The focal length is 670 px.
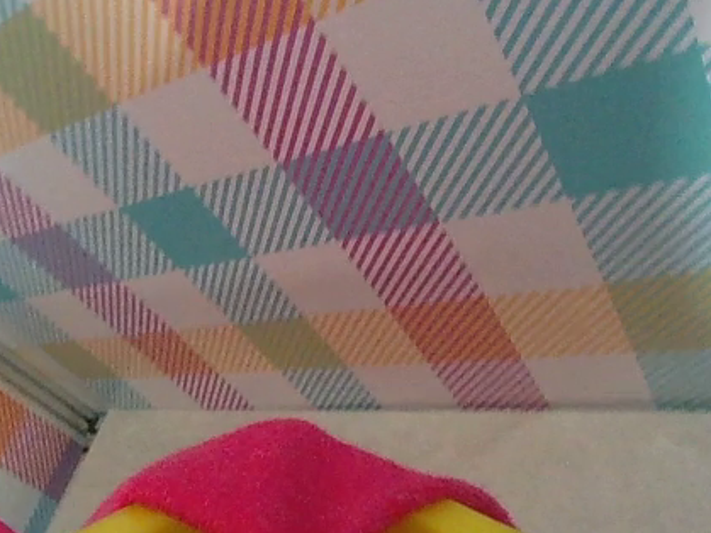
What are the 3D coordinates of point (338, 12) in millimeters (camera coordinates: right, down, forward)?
(-10, -141, 365)

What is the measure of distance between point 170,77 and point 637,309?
1.213ft

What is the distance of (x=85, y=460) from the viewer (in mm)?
903

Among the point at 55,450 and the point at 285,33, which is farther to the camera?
the point at 55,450

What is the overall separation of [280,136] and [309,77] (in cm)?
5.8

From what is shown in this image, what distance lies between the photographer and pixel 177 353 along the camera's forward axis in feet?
2.474

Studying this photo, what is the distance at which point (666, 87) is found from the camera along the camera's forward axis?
361mm

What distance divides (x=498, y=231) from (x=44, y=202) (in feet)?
1.297

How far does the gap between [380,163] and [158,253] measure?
25.6cm

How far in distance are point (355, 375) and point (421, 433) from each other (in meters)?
0.086

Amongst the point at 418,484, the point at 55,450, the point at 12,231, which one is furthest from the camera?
the point at 55,450

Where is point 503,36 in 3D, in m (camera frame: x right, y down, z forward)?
(0.078, -0.122, 0.357)

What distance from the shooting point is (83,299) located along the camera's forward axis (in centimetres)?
71.0

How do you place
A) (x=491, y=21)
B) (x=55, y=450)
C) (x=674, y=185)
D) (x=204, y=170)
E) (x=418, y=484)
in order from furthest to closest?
(x=55, y=450) → (x=204, y=170) → (x=674, y=185) → (x=491, y=21) → (x=418, y=484)

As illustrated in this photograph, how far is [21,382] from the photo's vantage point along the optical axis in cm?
90.1

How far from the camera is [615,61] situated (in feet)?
1.169

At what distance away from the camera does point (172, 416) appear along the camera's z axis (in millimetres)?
876

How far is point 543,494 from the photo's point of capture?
0.592 m

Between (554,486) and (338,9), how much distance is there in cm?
43.6

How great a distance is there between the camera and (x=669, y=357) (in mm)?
542

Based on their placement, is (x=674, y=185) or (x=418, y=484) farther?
(x=674, y=185)

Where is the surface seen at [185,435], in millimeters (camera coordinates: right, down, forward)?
(-217, 215, 842)
